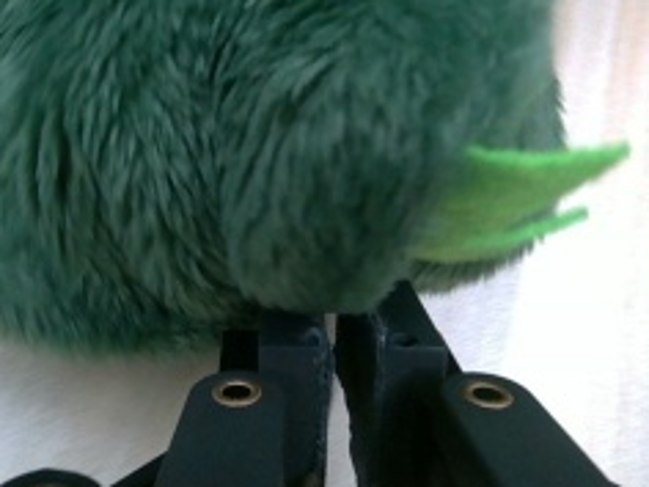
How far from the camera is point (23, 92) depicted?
73 millimetres

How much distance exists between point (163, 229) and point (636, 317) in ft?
0.365

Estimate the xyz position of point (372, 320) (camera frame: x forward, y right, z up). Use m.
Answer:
(0.081, 0.006, -0.010)

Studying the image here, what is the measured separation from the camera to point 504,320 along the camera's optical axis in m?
0.131

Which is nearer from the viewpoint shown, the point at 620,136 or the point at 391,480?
the point at 391,480

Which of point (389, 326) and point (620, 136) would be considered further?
point (620, 136)

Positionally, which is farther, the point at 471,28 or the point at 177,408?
the point at 177,408

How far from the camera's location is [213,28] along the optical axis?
0.071 meters

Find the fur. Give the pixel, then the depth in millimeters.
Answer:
(103,108), 72 millimeters

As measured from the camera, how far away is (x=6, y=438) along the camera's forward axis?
10.1 cm

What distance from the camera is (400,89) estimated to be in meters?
0.066

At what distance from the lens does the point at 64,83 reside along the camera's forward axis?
0.240ft

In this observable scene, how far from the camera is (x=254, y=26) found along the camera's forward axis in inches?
2.76

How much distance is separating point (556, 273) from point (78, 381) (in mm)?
104

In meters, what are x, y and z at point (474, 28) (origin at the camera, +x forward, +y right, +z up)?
(0.068, 0.016, 0.023)

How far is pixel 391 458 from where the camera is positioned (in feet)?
0.254

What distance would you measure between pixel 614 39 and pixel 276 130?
0.144 m

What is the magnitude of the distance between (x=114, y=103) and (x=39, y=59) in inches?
0.47
